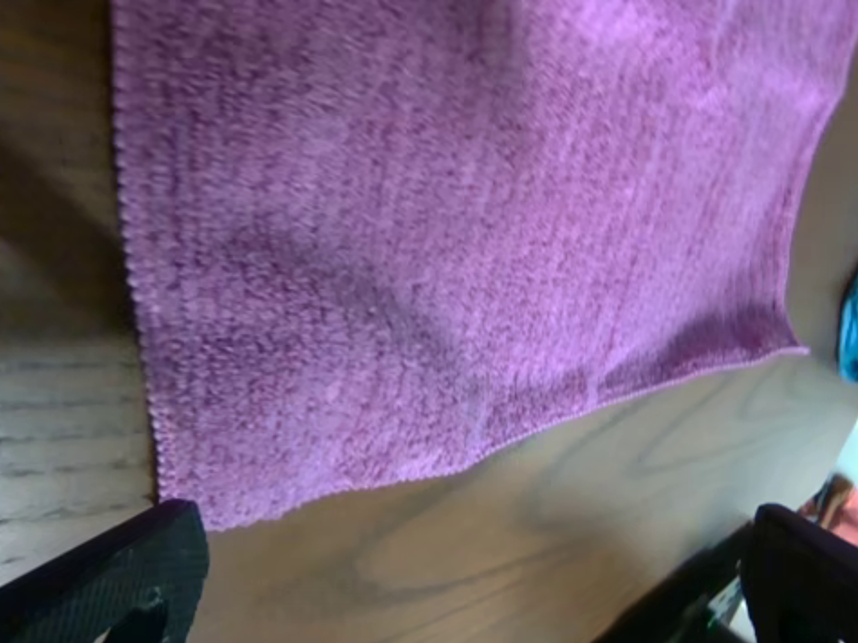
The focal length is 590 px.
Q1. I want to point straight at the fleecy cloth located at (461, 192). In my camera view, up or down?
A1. up

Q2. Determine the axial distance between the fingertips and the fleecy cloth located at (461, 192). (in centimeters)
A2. 8.2

